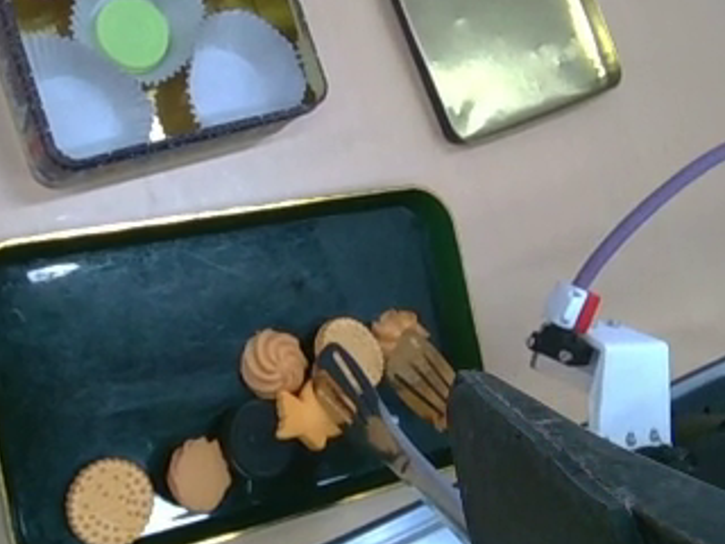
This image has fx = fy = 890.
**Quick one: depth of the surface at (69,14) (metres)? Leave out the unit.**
0.485

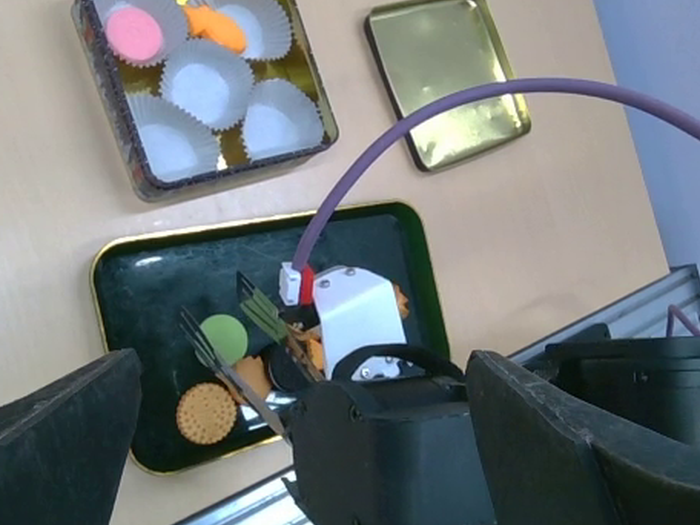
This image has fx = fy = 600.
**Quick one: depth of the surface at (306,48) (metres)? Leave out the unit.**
0.528

